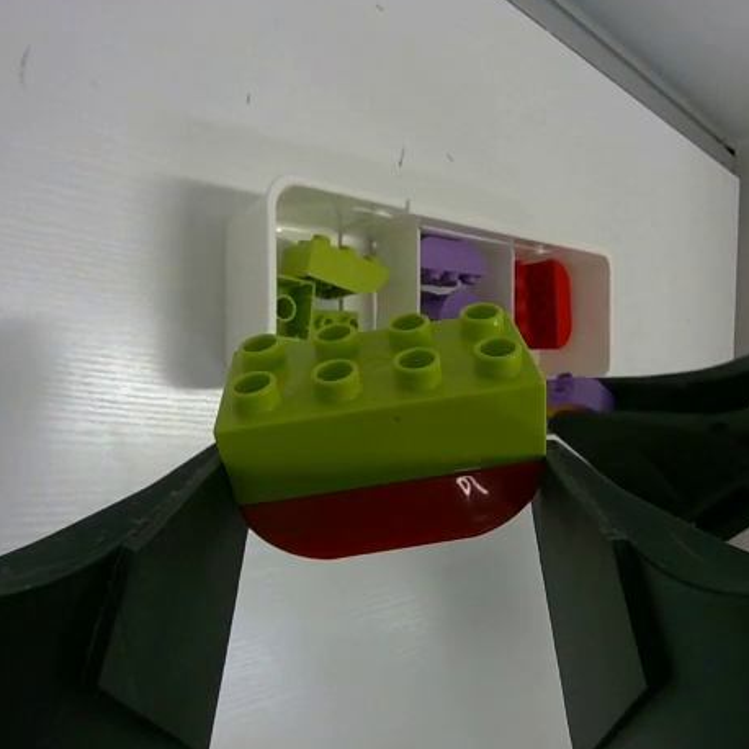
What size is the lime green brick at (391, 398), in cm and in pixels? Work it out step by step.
Actual size ≈ 6.3 cm
Edge pixels: (217, 425), (542, 376)
Size in the image = √((542 - 217)² + (425 - 376)²) = 329 px
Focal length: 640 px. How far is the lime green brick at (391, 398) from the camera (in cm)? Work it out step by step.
Distance from the camera = focal length × actual size / size in the image = 640 × 6.3 / 329 = 12.3 cm
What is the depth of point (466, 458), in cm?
12.9
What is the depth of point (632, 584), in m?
0.078
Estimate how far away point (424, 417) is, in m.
0.123
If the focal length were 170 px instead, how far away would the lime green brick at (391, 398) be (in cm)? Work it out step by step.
Distance from the camera = focal length × actual size / size in the image = 170 × 6.3 / 329 = 3.3 cm
